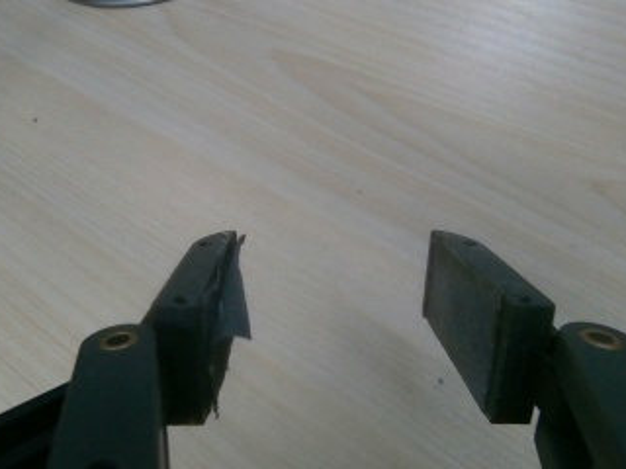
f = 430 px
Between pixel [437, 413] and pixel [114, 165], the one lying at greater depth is pixel [114, 165].
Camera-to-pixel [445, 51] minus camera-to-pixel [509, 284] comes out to 0.118 meters.
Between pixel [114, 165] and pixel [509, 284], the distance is 0.168 meters.
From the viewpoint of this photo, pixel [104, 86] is 0.205 meters away.
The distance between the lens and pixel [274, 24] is 0.213 meters.
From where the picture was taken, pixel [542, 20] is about 0.197 meters away.
